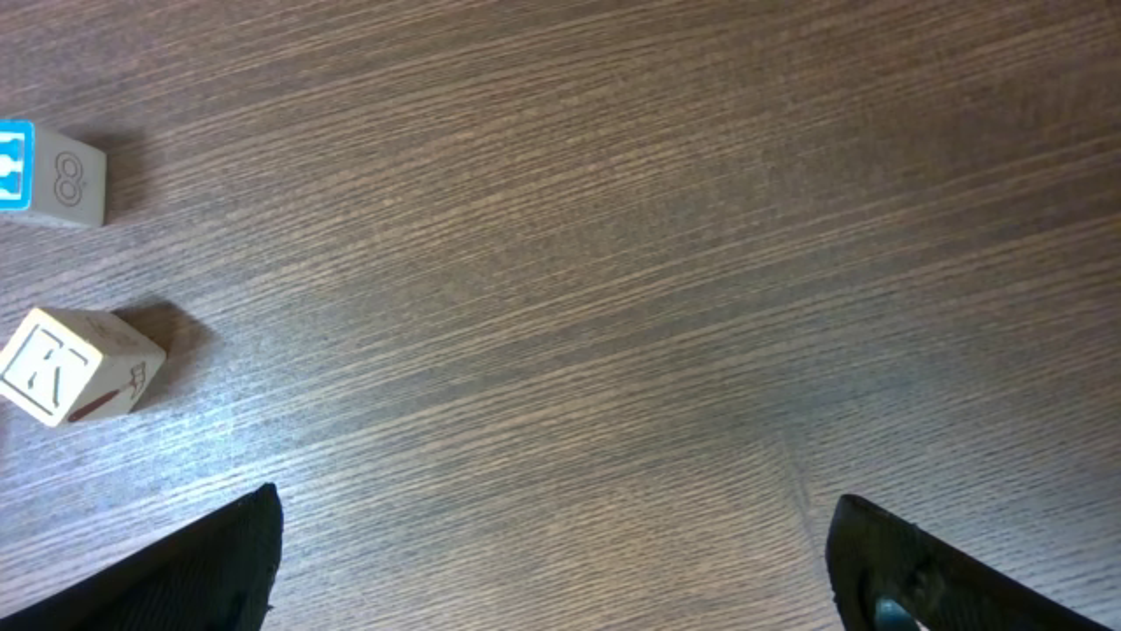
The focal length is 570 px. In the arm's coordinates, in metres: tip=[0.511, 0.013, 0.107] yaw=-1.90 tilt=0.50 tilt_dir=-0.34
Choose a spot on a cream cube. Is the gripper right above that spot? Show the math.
Cream cube: at (79, 361)
Going straight down, the gripper lands at: (555, 430)
Gap right in the picture: about -0.156 m
Gap up in the picture: about 0.025 m
Picture right, in the arm's axes = (cos(yaw), sin(yaw)) = (cos(-1.90), sin(-1.90)) = (-0.323, -0.946)
Picture up, in the arm's axes = (-sin(yaw), cos(yaw)) = (0.946, -0.323)
Move = gap right * picture right + gap up * picture up = -0.156 * (-0.323, -0.946) + 0.025 * (0.946, -0.323) = (0.074, 0.140) m
Goal = tip + move = (0.511, 0.013) + (0.074, 0.140) = (0.585, 0.153) m
Length of the move = sqrt(0.074^2 + 0.140^2) = 0.158 m
Lined up (within 0.02 m)? 0.158 >= 0.02, so no
